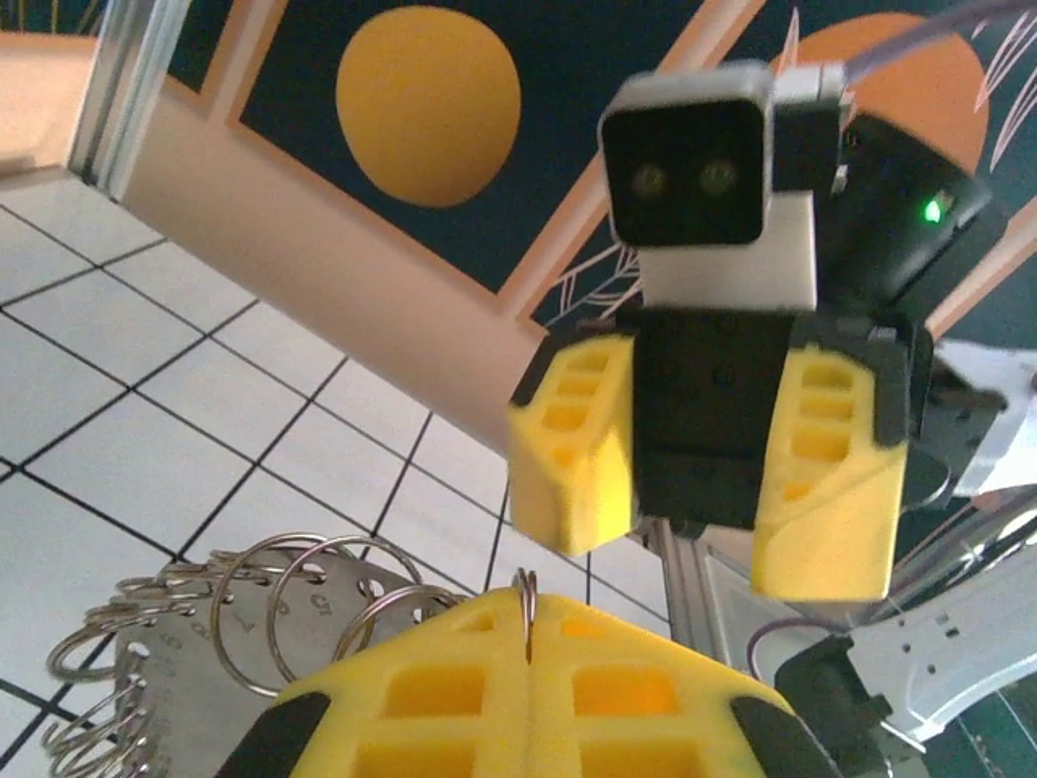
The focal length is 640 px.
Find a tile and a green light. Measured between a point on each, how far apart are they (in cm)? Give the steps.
Tile: at (138, 465), depth ≈ 40.7 cm
Green light: at (934, 211), depth ≈ 21.7 cm
Offset across the image ≈ 40.0 cm
Depth offset = 40.7 − 21.7 = 19.0 cm
Straight-line distance = √(offset across the image² + depth offset²) = √(40.0² + 19.0²) = 44.3 cm
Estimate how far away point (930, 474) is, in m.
0.260
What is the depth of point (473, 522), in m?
0.562
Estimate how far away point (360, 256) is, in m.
0.678
